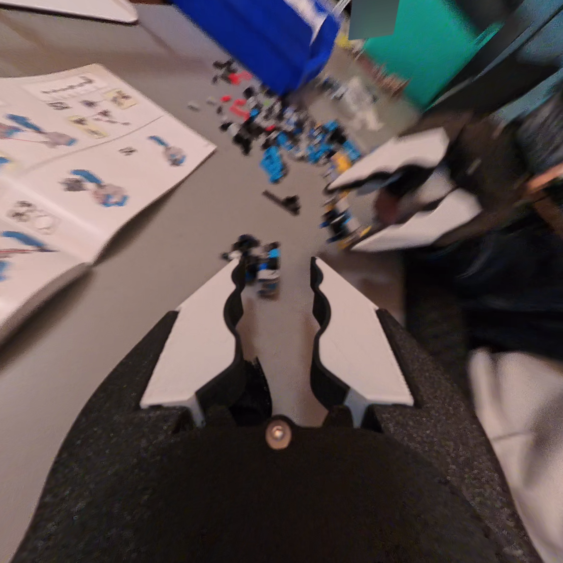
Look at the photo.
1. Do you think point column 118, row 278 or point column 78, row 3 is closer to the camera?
point column 118, row 278
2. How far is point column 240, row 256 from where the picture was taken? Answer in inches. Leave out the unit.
7.8
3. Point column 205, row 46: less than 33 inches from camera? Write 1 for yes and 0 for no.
1
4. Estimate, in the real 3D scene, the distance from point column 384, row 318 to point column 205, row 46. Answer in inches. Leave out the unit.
18.6
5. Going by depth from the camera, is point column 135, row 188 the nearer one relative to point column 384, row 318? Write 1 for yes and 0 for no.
0
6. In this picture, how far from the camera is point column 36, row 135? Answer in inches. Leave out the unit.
6.2
